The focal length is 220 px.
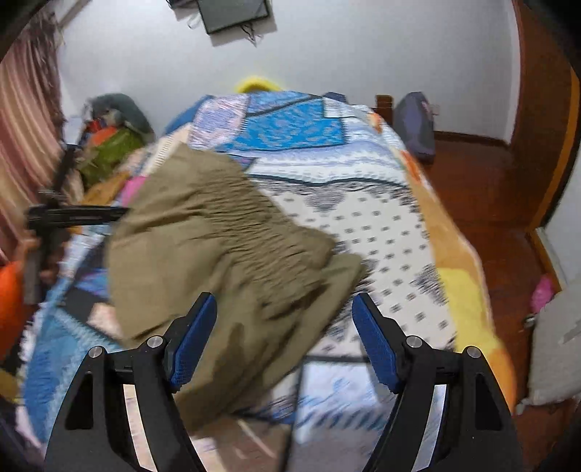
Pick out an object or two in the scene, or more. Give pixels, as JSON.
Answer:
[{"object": "pants", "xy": [217, 254]}]

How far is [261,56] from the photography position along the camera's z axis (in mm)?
1032

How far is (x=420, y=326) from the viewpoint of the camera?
0.15 meters

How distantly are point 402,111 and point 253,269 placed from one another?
4.778ft

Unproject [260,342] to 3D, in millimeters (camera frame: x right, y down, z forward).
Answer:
(-16, 69, 141)

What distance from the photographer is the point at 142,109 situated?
49.69 inches

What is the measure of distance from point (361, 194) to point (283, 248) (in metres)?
0.13

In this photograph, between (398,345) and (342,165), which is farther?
(342,165)

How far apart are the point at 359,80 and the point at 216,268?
149.9cm

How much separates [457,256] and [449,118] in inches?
66.74

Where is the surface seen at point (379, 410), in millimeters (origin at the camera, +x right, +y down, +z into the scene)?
(68, 120, 115)

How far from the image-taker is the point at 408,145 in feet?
3.50

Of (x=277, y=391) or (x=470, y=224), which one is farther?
(x=470, y=224)

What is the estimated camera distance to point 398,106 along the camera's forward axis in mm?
1122

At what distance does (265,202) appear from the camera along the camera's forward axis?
8.94 inches

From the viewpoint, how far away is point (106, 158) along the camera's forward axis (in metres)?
1.11

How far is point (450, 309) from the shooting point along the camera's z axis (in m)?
0.15

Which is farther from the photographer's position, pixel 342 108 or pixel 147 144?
pixel 147 144
